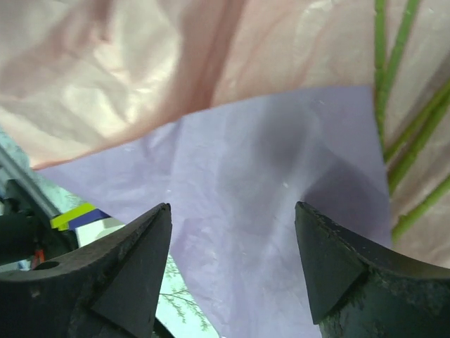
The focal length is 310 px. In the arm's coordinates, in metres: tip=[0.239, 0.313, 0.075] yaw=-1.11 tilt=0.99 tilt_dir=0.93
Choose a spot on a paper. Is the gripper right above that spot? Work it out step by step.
Paper: at (263, 153)
Where the gripper would land: (268, 201)
Error right in the image: about 0.002 m
Error up in the image: about 0.028 m
Image right, in the arm's axes = (cos(yaw), sin(yaw)) = (cos(-1.11), sin(-1.11)) = (0.445, -0.896)
Image up, in the arm's axes = (-sin(yaw), cos(yaw)) = (0.896, 0.445)
Move = error right * image right + error up * image up = 0.002 * (0.445, -0.896) + 0.028 * (0.896, 0.445) = (0.026, 0.011) m
Goal = tip + move = (0.239, 0.313) + (0.026, 0.011) = (0.265, 0.324) m
Distance to move = sqrt(0.026^2 + 0.011^2) = 0.028 m
Lined up (within 0.02 m)? 0.028 >= 0.02, so no
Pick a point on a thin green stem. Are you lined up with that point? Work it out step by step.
Thin green stem: at (385, 87)
Where the gripper would land: (268, 201)
Error right in the image: about 0.059 m
Error up in the image: about 0.062 m
Image right, in the arm's axes = (cos(yaw), sin(yaw)) = (cos(-1.11), sin(-1.11)) = (0.445, -0.896)
Image up, in the arm's axes = (-sin(yaw), cos(yaw)) = (0.896, 0.445)
Move = error right * image right + error up * image up = 0.059 * (0.445, -0.896) + 0.062 * (0.896, 0.445) = (0.082, -0.025) m
Goal = tip + move = (0.239, 0.313) + (0.082, -0.025) = (0.321, 0.288) m
Distance to move = sqrt(0.082^2 + (-0.025)^2) = 0.086 m
Lined up (within 0.02 m)? 0.086 >= 0.02, so no
